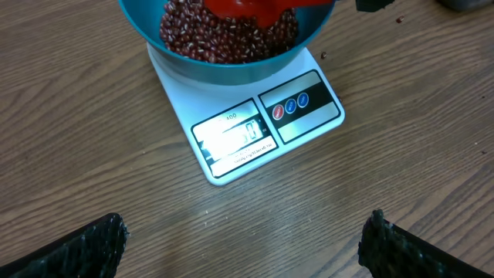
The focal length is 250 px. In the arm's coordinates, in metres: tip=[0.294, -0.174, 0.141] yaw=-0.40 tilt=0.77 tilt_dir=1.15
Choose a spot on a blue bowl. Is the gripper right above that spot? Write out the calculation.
Blue bowl: at (151, 12)
Spot straight below the gripper: (243, 224)
Offset right in the picture ≈ -0.088 m
Offset up in the picture ≈ 0.184 m
Picture right, in the arm's axes = (cos(yaw), sin(yaw)) = (cos(-0.40), sin(-0.40)) = (0.921, -0.389)
Picture up, in the arm's axes = (-sin(yaw), cos(yaw)) = (0.389, 0.921)
Move = offset right · picture right + offset up · picture up = -0.088 · (0.921, -0.389) + 0.184 · (0.389, 0.921) = (-0.009, 0.204) m
New position = tip + move = (0.294, -0.174) + (-0.009, 0.204) = (0.285, 0.030) m
Distance to move = √((-0.009)² + 0.204²) = 0.204 m
Lined up (within 0.02 m)? 0.204 ≥ 0.02, so no
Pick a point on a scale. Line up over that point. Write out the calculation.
Scale: at (248, 122)
Spot straight below the gripper: (243, 224)
Offset right in the picture ≈ 0.003 m
Offset up in the picture ≈ 0.093 m
Picture right, in the arm's axes = (cos(yaw), sin(yaw)) = (cos(-0.40), sin(-0.40)) = (0.921, -0.389)
Picture up, in the arm's axes = (-sin(yaw), cos(yaw)) = (0.389, 0.921)
Move = offset right · picture right + offset up · picture up = 0.003 · (0.921, -0.389) + 0.093 · (0.389, 0.921) = (0.039, 0.084) m
New position = tip + move = (0.294, -0.174) + (0.039, 0.084) = (0.333, -0.090) m
Distance to move = √(0.039² + 0.084²) = 0.093 m
Lined up to begin with (within 0.02 m)? 0.093 ≥ 0.02, so no
